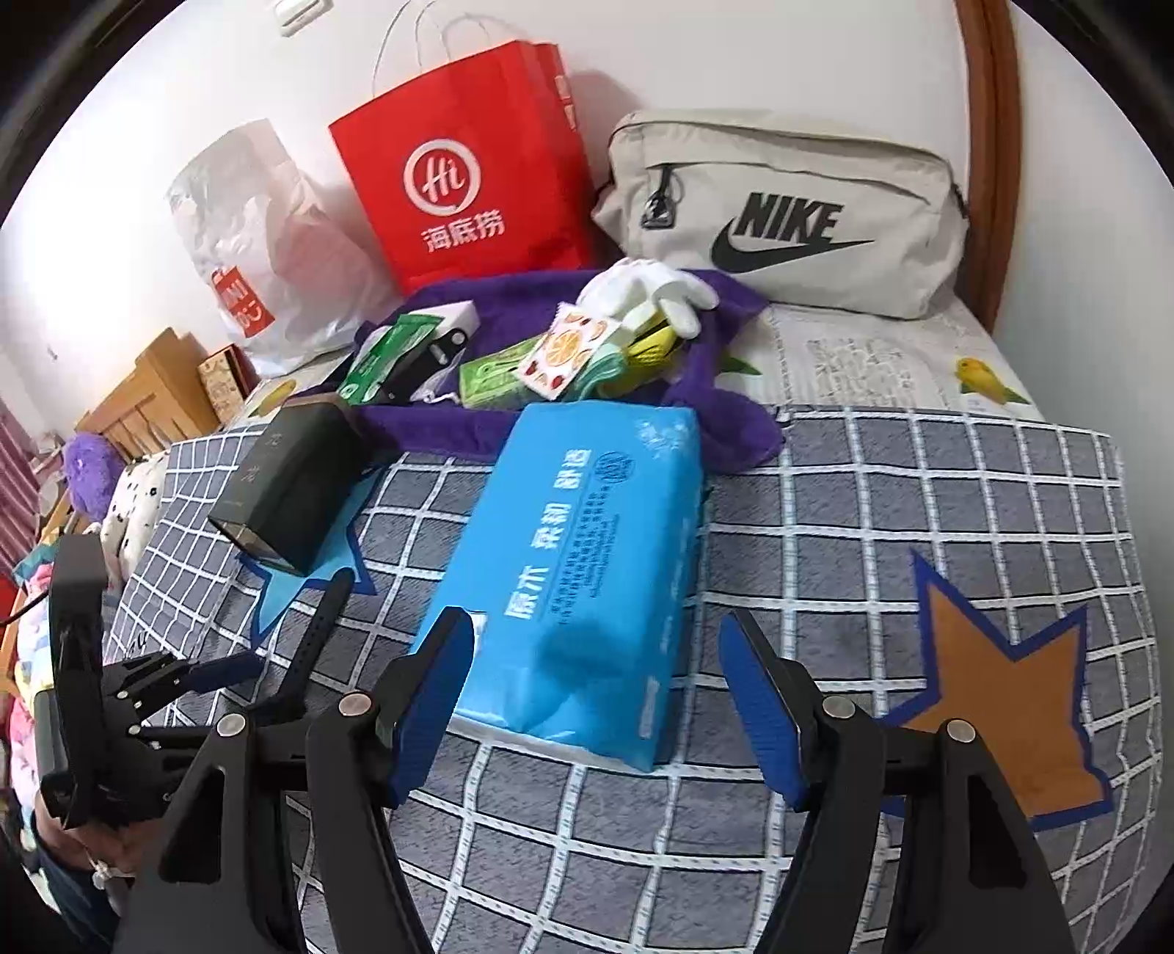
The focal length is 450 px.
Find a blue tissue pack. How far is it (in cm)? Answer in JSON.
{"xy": [579, 587], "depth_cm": 15.1}
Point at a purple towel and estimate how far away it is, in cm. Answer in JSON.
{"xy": [477, 434], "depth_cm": 27.1}
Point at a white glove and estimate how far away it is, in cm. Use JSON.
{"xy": [652, 293], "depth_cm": 25.0}
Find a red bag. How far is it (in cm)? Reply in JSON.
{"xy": [469, 161], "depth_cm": 32.5}
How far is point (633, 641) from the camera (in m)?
0.14
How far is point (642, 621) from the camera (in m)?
0.14
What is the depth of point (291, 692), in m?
0.20
